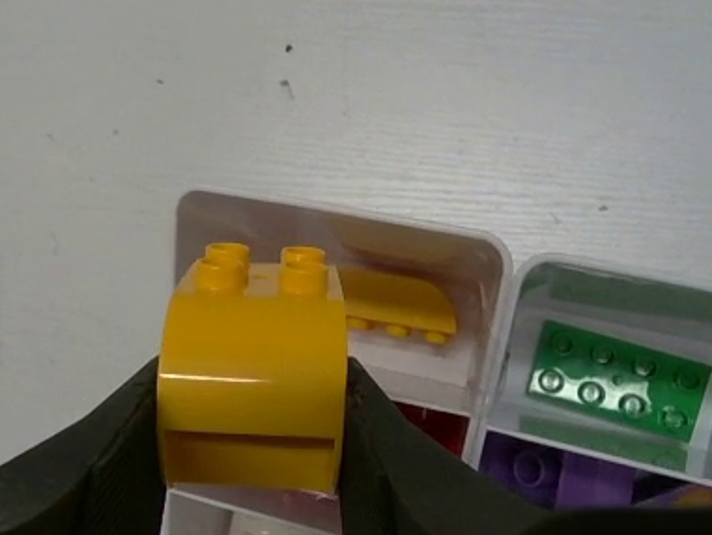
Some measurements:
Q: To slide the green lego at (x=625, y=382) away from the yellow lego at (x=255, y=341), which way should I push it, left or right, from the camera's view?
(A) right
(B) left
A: A
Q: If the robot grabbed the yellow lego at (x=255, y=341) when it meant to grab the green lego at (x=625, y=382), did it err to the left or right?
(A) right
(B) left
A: B
